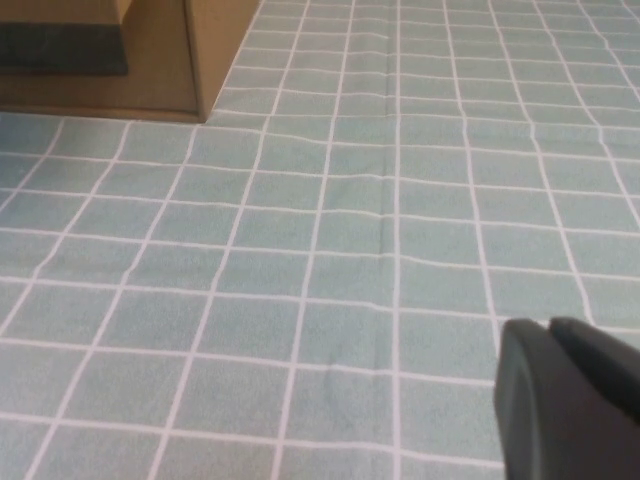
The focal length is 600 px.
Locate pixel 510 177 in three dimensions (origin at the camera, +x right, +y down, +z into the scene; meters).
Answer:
(0.130, -0.045, 0.397)

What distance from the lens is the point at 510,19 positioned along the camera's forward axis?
604mm

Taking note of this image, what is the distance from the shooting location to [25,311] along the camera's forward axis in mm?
306

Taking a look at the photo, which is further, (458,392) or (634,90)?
(634,90)

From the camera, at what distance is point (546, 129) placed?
1.454ft

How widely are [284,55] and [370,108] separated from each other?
0.390 ft

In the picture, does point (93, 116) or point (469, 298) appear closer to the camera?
point (469, 298)

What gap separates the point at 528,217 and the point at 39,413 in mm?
282

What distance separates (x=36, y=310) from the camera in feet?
1.007

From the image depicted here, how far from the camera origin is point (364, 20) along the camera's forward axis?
0.601 metres

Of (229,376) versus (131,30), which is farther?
(131,30)

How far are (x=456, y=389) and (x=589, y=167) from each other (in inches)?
8.47

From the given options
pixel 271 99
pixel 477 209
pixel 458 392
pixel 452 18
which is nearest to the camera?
pixel 458 392

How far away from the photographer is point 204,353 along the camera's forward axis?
0.286 m

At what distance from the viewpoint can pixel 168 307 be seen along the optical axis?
1.010 ft

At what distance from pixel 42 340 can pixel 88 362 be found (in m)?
0.029

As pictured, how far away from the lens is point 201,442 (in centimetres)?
25.1

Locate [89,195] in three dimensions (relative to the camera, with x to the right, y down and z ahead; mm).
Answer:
(-139, -32, 381)

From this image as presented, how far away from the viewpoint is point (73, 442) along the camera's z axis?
25.1cm

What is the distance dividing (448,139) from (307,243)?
0.497 ft

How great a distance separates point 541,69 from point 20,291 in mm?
439

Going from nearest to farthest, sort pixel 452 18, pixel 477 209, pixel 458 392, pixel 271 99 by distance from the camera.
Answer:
1. pixel 458 392
2. pixel 477 209
3. pixel 271 99
4. pixel 452 18

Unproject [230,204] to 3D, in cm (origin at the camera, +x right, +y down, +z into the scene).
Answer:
(-5.0, -2.6, 37.4)
